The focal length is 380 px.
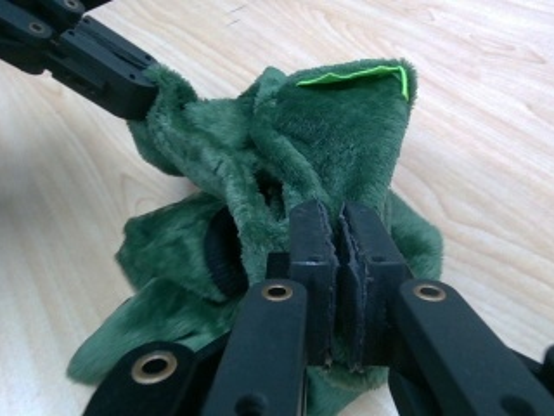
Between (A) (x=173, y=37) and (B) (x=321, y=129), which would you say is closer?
(B) (x=321, y=129)

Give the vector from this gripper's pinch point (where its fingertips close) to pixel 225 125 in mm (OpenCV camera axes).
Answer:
(-37, -42, 51)

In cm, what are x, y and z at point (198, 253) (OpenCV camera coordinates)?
(-3.5, 2.1, 17.3)

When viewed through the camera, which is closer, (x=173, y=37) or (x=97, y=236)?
(x=97, y=236)

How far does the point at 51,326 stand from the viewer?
20.3cm

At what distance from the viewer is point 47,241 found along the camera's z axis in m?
0.240

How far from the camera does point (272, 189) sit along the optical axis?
123 millimetres

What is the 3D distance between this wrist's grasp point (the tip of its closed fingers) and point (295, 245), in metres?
0.035

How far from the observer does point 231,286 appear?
0.551 feet

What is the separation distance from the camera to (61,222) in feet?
0.812

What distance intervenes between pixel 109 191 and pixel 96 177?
0.020 meters

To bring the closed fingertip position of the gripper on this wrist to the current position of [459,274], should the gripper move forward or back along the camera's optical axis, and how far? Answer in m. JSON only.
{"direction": "forward", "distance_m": 0.068}

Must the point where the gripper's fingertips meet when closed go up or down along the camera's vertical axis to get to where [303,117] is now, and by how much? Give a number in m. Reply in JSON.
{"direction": "up", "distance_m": 0.036}

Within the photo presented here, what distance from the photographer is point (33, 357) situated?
19.4 cm

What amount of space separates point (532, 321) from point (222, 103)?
17.0 cm

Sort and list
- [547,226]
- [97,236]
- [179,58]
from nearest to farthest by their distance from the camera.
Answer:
[547,226] < [97,236] < [179,58]

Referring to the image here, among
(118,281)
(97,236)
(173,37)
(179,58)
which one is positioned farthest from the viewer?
(173,37)

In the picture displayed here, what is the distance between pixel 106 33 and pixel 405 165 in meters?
0.171

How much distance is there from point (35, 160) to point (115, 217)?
4.03 inches

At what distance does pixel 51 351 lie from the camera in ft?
0.640

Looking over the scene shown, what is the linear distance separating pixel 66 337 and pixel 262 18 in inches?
12.48

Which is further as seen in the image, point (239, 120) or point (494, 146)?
point (494, 146)

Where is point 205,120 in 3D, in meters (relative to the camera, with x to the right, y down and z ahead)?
(-0.031, -0.038, 0.165)

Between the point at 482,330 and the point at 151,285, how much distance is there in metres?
0.146

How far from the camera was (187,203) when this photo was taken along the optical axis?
8.10 inches

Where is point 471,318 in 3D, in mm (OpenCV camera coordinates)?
(33, 19, 61)

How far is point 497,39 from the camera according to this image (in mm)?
287
